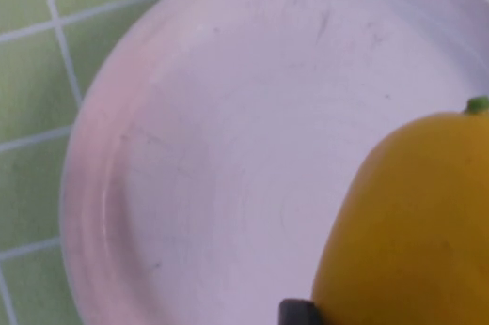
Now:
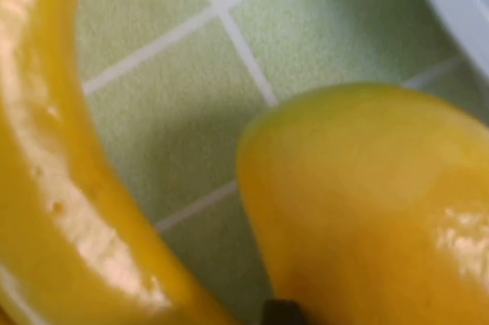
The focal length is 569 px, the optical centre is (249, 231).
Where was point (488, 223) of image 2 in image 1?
out of view
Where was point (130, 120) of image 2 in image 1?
out of view
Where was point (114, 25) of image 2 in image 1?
out of view
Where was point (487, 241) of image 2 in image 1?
out of view
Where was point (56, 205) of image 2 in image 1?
out of view
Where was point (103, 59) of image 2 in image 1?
out of view
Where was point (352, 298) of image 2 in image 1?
out of view
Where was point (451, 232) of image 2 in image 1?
out of view
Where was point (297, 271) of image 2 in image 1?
out of view
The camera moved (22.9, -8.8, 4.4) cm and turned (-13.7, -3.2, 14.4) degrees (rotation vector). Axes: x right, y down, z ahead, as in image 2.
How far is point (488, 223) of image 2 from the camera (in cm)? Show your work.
Match in image 1: out of view, so can't triangulate
Depth by eye ≈ 9.7 cm
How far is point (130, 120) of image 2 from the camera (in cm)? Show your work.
Match in image 1: out of view, so can't triangulate
Depth by eye ≈ 14.9 cm
